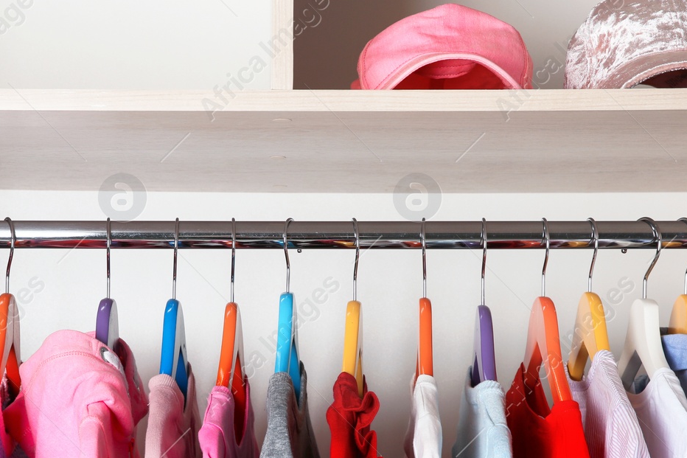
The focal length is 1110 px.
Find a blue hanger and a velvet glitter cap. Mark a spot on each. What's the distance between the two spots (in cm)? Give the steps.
Blue hanger: at (288, 329), depth ≈ 103.8 cm
Velvet glitter cap: at (660, 43), depth ≈ 99.6 cm
Offset across the image ≈ 41.8 cm
Depth offset = 103.8 − 99.6 = 4.2 cm
Straight-line distance = √(offset across the image² + depth offset²) = √(41.8² + 4.2²) = 42.0 cm
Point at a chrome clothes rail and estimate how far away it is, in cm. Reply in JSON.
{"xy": [270, 231], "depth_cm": 107.6}
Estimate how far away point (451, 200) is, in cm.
126.0
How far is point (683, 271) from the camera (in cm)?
127.4
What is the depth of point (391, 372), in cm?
127.0
